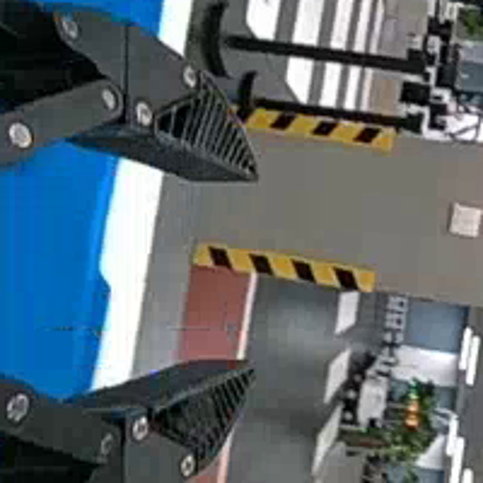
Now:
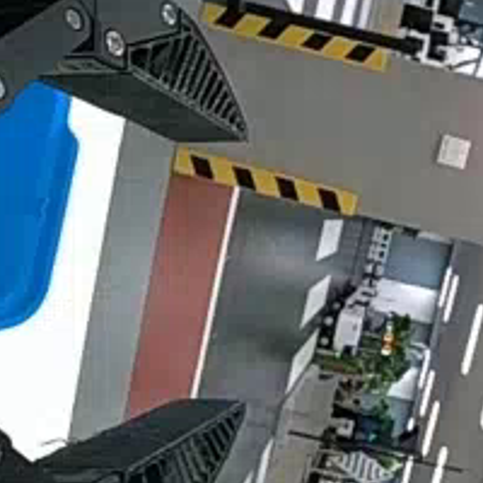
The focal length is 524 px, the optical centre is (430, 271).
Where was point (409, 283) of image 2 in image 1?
[429, 349]
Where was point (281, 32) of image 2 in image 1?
[290, 123]
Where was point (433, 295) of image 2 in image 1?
[454, 359]
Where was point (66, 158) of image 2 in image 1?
[97, 304]
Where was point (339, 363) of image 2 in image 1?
[365, 437]
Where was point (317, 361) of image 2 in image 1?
[343, 437]
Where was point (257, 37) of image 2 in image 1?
[267, 129]
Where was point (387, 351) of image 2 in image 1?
[413, 421]
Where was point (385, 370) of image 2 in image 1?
[412, 441]
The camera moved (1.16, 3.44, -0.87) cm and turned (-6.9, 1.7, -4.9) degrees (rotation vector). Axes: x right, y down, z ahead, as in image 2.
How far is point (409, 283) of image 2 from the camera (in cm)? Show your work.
In image 1: (429, 349)
Lens distortion: small
With the camera's turn undone = (429, 349) rotated by (6.9, -1.7, 4.9) degrees = (410, 284)
Shift in x = 410 - 409 = 1 px, too small to triangulate
Depth by eye ≈ 1150.2 cm
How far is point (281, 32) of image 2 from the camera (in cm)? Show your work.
In image 1: (290, 123)
Lens distortion: small
With the camera's turn undone = (290, 123) rotated by (6.9, -1.7, 4.9) degrees = (283, 38)
Shift in y = 38 - 32 = 6 px, too small to triangulate
Depth by eye ≈ 220.9 cm
